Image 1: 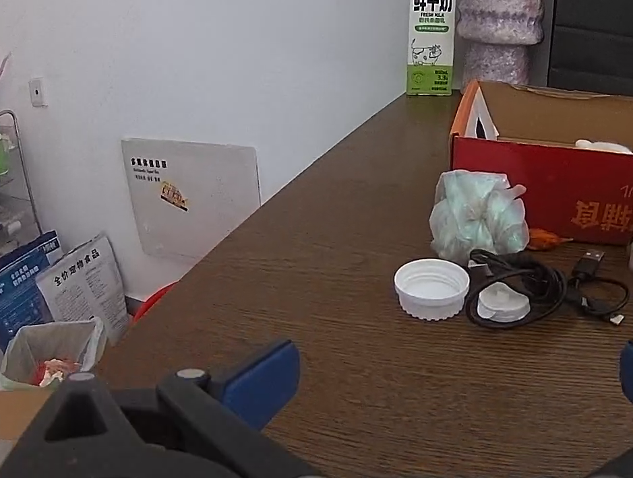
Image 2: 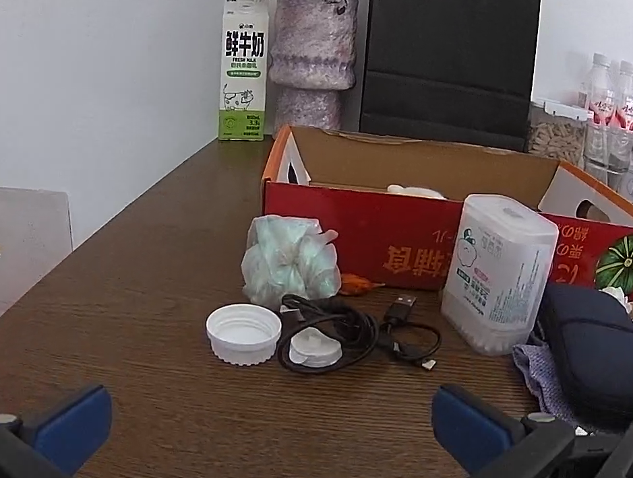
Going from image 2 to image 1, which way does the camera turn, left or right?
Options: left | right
left
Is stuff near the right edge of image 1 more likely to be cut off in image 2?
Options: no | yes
no
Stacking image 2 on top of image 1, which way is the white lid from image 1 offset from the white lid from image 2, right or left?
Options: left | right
right
